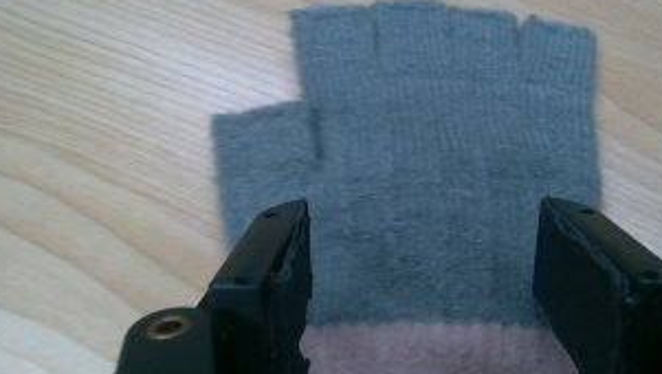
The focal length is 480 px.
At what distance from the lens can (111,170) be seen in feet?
0.498

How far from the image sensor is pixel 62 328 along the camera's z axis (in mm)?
133

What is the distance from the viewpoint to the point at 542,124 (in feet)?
0.451

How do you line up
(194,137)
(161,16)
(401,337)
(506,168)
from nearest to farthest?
(401,337), (506,168), (194,137), (161,16)

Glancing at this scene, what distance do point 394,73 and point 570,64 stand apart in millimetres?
57

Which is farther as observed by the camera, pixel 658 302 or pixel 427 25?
pixel 427 25

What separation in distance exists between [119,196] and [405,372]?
0.327 feet

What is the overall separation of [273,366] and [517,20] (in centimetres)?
14.0

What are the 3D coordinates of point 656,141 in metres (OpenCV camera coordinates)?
(0.098, -0.014, 0.135)

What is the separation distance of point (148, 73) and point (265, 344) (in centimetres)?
12.4

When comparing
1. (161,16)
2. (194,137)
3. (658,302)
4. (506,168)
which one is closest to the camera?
(658,302)

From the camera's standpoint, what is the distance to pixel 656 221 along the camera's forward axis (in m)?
0.125

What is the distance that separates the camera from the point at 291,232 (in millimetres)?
87

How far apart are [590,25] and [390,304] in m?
0.121

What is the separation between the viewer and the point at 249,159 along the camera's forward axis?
0.476 ft

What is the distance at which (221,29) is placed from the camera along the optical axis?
0.170 metres

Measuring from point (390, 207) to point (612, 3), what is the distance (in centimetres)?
11.2

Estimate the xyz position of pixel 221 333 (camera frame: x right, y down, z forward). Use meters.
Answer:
(-0.015, 0.021, 0.069)

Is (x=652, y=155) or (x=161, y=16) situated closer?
(x=652, y=155)

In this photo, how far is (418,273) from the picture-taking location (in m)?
0.104

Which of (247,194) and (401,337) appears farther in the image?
(247,194)

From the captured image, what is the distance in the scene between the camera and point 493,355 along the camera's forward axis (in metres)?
0.093

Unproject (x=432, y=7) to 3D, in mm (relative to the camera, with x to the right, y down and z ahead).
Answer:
(34, -59, 157)
